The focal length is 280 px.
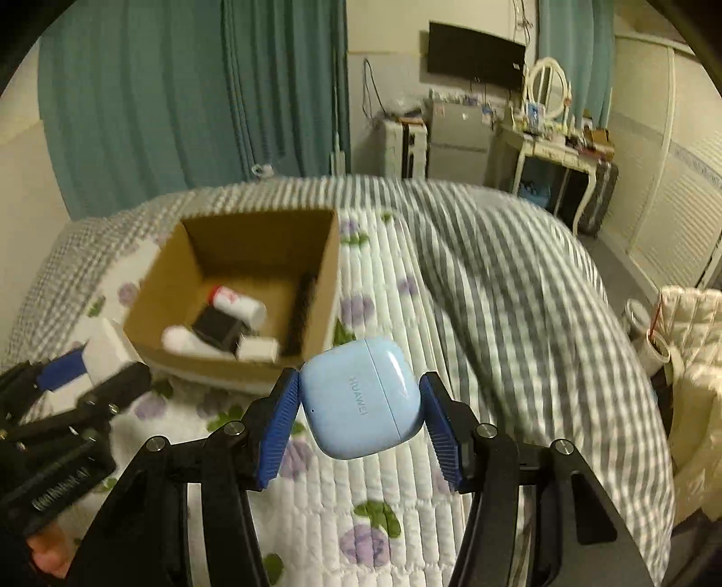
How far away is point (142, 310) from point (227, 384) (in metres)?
0.14

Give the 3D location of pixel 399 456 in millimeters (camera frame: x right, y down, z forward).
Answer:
(36, 141, 228)

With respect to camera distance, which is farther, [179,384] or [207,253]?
[207,253]

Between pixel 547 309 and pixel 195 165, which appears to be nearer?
pixel 547 309

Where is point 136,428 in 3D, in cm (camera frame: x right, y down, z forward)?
(-26.7, 14.9, 22.5)

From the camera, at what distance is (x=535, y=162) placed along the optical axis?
1670 mm

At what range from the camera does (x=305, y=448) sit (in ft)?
0.82

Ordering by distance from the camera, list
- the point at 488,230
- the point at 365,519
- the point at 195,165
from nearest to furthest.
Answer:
the point at 365,519 → the point at 488,230 → the point at 195,165

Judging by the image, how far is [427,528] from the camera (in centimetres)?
18.1

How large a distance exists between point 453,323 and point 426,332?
0.111 ft

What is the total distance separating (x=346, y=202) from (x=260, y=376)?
0.37 metres

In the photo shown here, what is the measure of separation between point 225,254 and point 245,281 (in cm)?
5.1

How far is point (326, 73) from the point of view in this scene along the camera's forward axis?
1544mm

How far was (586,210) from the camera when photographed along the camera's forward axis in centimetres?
162.5

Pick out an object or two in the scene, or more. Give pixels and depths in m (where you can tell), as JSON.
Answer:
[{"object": "cream padded jacket", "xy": [690, 352]}, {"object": "light blue earbud case", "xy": [363, 398], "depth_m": 0.100}, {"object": "black block", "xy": [216, 328], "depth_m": 0.296}, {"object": "small white box", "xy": [257, 349], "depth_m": 0.294}, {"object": "grey striped blanket", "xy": [518, 280], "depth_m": 0.277}, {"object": "white flowered quilt", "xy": [361, 497], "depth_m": 0.210}]

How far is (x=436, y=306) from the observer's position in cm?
32.7

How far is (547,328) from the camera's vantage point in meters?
0.23

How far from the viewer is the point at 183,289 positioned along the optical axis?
1.097 feet
